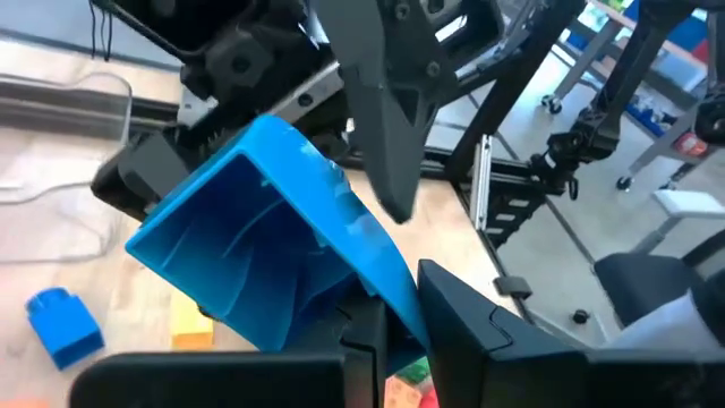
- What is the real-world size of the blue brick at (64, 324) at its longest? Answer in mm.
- 60 mm
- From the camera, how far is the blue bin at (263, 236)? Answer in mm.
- 101 mm
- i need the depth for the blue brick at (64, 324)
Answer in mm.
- 270 mm
